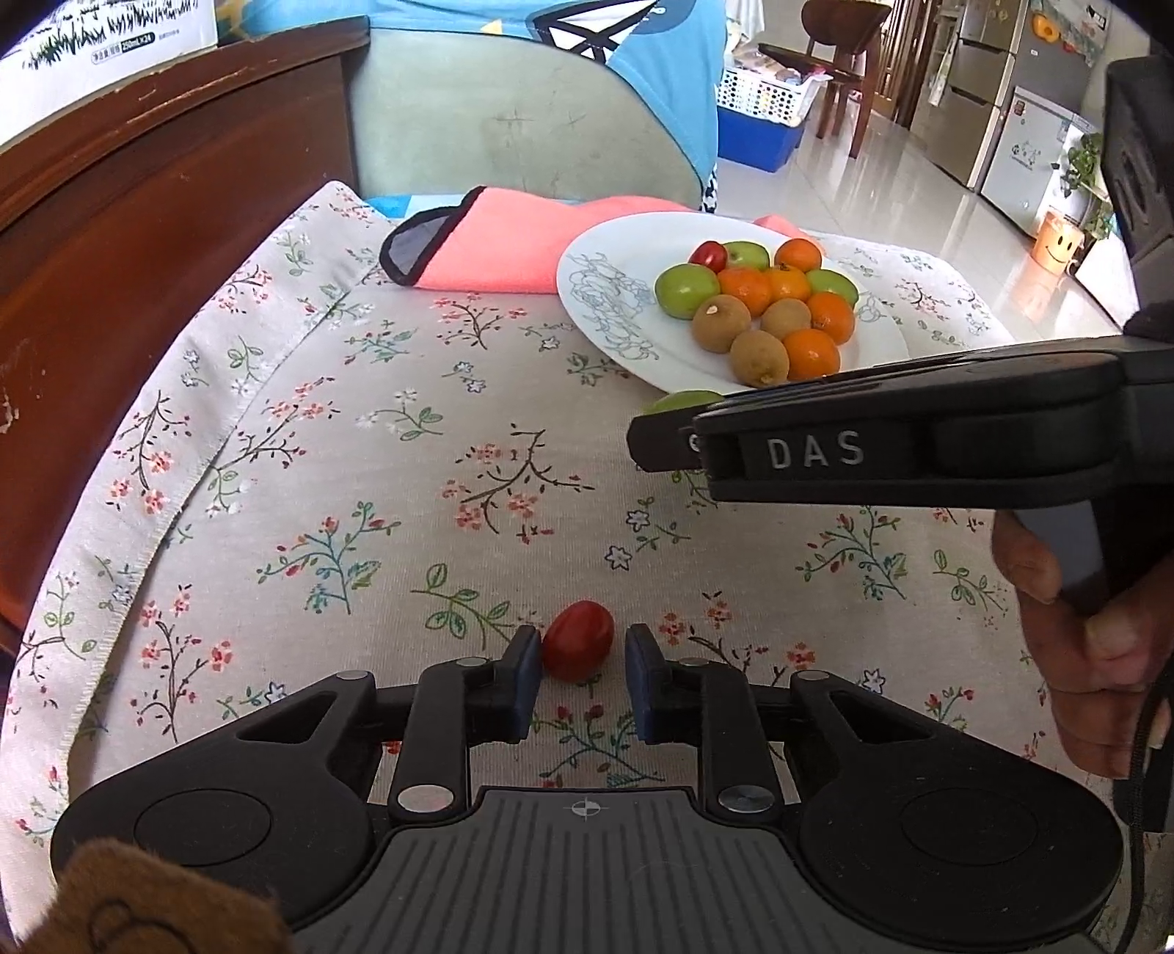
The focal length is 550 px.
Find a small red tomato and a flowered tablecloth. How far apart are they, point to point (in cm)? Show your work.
Small red tomato: pixel (578, 641), depth ≈ 15.5 cm
Flowered tablecloth: pixel (412, 470), depth ≈ 21.0 cm
Difference across the image ≈ 8.6 cm
Depth difference = 21.0 - 15.5 = 5.5 cm
Distance = √(difference across the image² + depth difference²) = √(8.6² + 5.5²) = 10.2 cm
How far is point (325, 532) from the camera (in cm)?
19.2
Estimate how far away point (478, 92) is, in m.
0.350
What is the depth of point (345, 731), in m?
0.075
